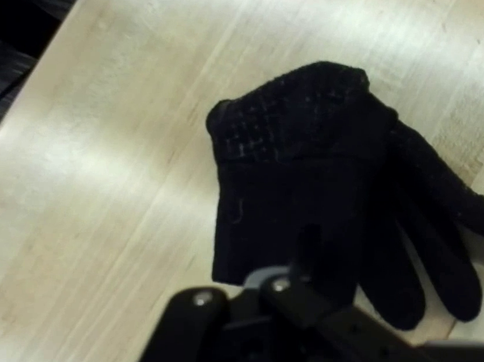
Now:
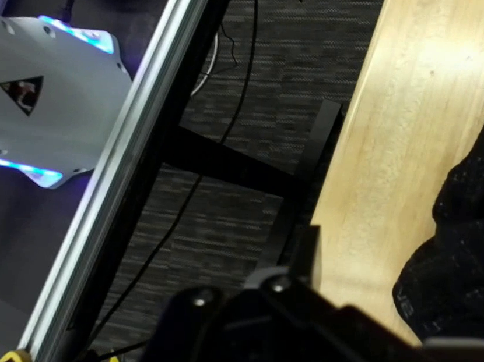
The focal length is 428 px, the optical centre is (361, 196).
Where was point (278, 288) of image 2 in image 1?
on the gripper
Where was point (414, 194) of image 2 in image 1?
[144, 99]
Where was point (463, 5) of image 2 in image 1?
out of view
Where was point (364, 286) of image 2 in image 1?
[50, 203]
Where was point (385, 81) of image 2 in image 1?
out of view
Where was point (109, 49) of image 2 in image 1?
out of view
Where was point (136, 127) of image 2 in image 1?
out of view
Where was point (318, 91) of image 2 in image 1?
hidden
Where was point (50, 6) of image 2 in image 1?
out of view
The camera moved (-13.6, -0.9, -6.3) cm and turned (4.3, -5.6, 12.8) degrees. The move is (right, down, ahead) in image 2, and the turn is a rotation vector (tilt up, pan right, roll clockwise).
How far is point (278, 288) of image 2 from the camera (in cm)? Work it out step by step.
In image 1: it moves with the camera, so can't triangulate
Estimated depth ≈ 11.0 cm
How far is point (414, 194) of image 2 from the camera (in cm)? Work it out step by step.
In image 1: (144, 99)
Lens distortion: small
Corrected for the turn = (144, 99) rotated by (-4.3, 5.6, -12.8) degrees = (184, 179)
Parallax in x = 184 − 414 = -230 px
Pixels from centre = 184 − 361 = -177 px
Depth = (focal length × move right − pixels from centre × move ahead) ÷ parallax = (428 × (-13.6) − (-177) × (-6.3)) ÷ (-230) = (-5820.8 − 1115.1) ÷ (-230) = -6935.9 ÷ (-230) = 30.2 cm
